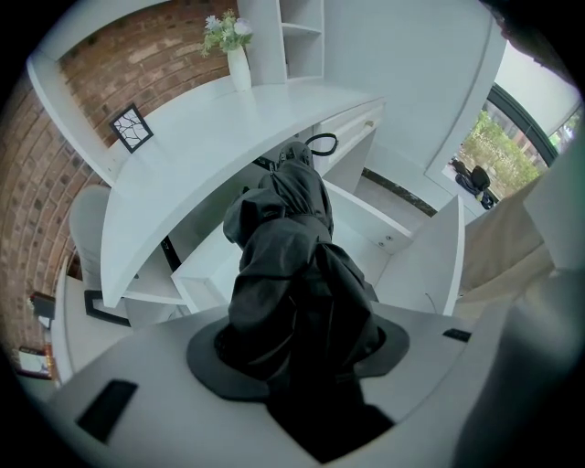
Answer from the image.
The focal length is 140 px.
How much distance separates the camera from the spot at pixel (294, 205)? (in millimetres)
Around 93 millimetres.
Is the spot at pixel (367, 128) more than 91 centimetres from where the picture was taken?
No
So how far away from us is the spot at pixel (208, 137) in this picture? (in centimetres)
Around 17.0 centimetres.
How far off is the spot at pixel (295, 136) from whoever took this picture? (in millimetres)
It's roughly 238 millimetres from the lens.
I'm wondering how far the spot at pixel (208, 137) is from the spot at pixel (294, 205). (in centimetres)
Estimated: 19.8 centimetres.
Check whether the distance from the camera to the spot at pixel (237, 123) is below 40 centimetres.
Yes
